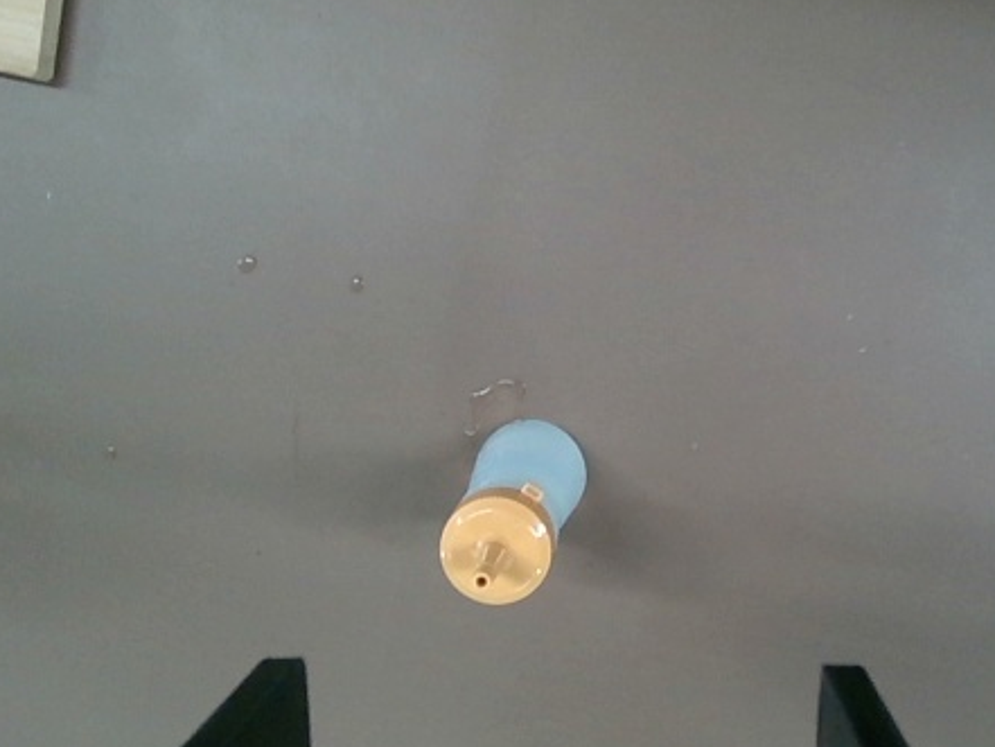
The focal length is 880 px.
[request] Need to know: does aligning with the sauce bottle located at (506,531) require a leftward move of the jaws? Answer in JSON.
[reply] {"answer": true}
